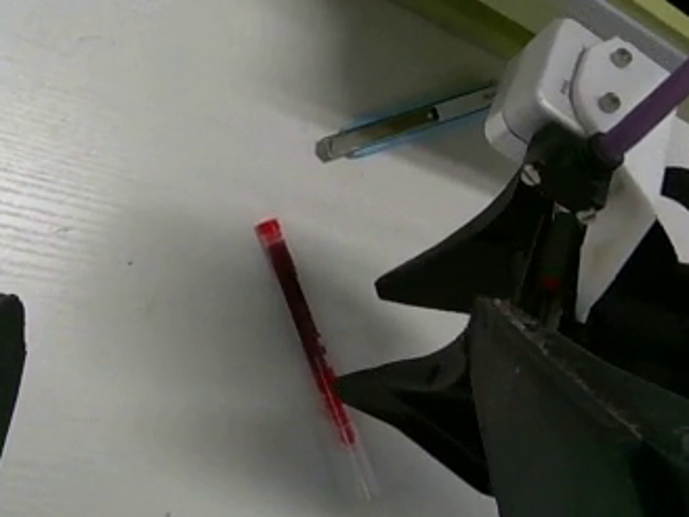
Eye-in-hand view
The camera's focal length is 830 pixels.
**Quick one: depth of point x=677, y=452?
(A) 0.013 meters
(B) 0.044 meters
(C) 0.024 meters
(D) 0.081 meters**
(D)

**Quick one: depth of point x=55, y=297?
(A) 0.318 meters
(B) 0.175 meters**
(A)

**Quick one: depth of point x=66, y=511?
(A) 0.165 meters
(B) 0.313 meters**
(B)

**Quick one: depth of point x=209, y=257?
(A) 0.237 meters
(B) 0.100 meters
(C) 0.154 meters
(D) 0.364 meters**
(D)

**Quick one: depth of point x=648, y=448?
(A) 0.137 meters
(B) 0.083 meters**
(B)

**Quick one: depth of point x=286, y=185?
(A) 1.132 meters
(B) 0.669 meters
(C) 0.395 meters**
(C)

